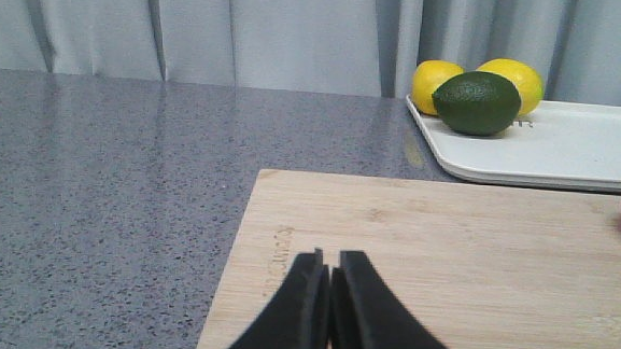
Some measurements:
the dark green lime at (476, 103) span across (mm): 84
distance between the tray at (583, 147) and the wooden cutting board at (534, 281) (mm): 316
